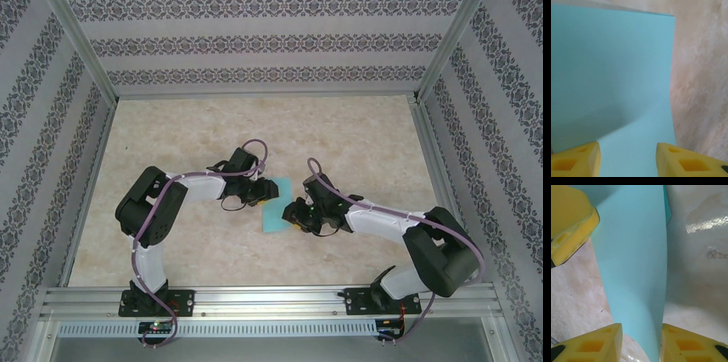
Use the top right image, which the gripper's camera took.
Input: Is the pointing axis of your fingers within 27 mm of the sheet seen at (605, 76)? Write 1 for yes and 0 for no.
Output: 0
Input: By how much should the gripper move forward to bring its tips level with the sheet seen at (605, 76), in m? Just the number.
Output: 0.010
